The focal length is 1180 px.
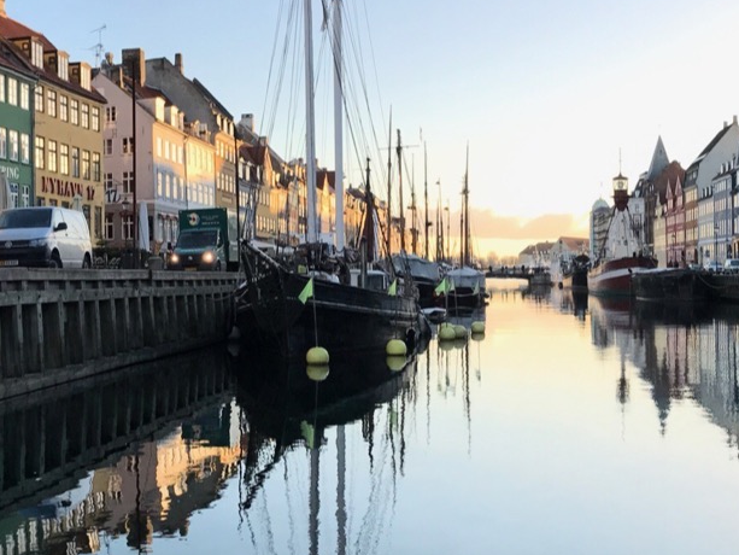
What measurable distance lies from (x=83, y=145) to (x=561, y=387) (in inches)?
1847

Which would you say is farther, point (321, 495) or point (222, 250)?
point (222, 250)

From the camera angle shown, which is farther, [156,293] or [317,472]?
[156,293]

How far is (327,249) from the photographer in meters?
44.4

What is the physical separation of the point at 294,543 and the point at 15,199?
51.0 meters

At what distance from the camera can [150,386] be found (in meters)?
33.7

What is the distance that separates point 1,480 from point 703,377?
23.5 meters

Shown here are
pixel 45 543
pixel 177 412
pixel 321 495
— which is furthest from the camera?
pixel 177 412

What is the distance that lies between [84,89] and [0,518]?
61220mm

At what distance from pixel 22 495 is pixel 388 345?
27.3 meters

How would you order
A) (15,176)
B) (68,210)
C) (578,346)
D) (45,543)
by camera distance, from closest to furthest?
1. (45,543)
2. (68,210)
3. (578,346)
4. (15,176)

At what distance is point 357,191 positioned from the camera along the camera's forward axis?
234 feet

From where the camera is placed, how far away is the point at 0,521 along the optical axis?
1638 cm

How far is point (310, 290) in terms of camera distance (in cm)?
3841

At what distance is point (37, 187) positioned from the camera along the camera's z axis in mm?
66150

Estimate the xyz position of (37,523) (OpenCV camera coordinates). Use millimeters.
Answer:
(-4459, 3339, 16334)

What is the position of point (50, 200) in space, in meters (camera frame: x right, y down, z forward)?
(-17.45, -4.18, 66.66)

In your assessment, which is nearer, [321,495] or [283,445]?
[321,495]

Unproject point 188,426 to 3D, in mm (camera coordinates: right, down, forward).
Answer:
(-3928, 3293, 26272)

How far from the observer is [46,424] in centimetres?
2582

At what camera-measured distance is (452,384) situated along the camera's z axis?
35793 mm

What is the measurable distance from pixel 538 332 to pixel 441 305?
1112 cm

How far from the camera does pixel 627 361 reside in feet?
141
